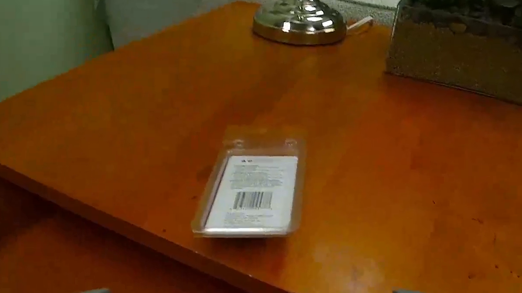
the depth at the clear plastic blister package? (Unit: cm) 31.3
